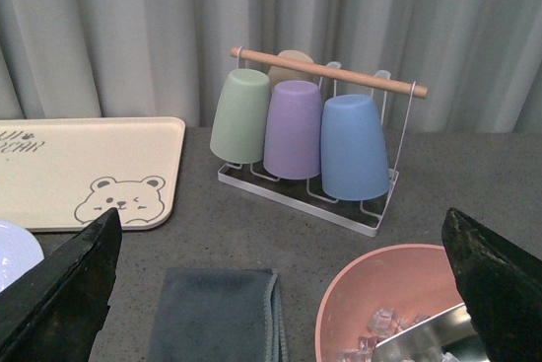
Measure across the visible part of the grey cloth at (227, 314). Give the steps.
Actual size ≈ 12.4 cm
Edge pixels: (156, 314), (282, 314)
Size in pixels = 282 - 156 = 126 px
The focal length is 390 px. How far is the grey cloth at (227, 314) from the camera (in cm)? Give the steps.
Distance from the camera = focal length * actual size / size in pixels = 390 * 12.4 / 126 = 38.4 cm
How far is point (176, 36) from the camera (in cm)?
64.3
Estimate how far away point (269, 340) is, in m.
0.354
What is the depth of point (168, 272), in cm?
42.5
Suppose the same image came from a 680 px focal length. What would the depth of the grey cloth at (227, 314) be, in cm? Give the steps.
Distance from the camera = focal length * actual size / size in pixels = 680 * 12.4 / 126 = 66.9 cm
